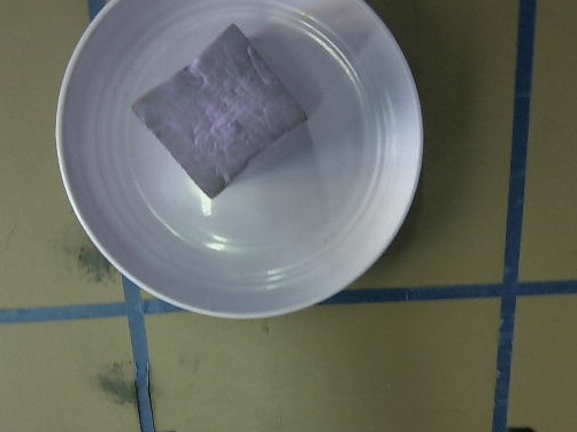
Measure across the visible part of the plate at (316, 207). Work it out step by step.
True span ≈ 19.7 cm
Edge pixels: (58, 146), (421, 146)
Span in pixels = 421 - 58 = 363 px
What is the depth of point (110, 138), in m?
0.300
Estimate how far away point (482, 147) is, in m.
0.317
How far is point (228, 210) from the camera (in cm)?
32.0
